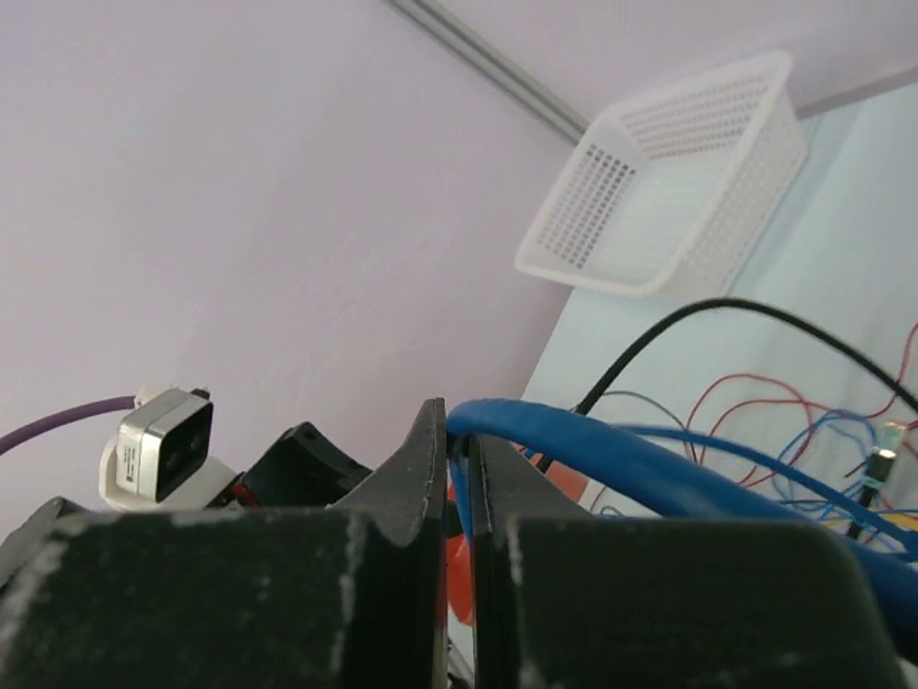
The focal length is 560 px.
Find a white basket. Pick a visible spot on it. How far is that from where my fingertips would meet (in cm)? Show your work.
Where the fingertips would meet: pixel (460, 411), depth ~ 14.9 cm
White basket: pixel (664, 197), depth ~ 73.5 cm
Forward = object depth - fingertip depth = 73.5 - 14.9 = 58.6 cm
Right of the fingertips ~ 26.4 cm
Down from the fingertips ~ -21.5 cm
Distance = sqrt(forward**2 + right**2 + down**2) = sqrt(58.6**2 + 26.4**2 + (-21.5)**2) = 67.8 cm
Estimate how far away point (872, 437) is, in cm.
38.1
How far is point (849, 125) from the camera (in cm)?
52.9
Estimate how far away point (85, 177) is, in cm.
64.4
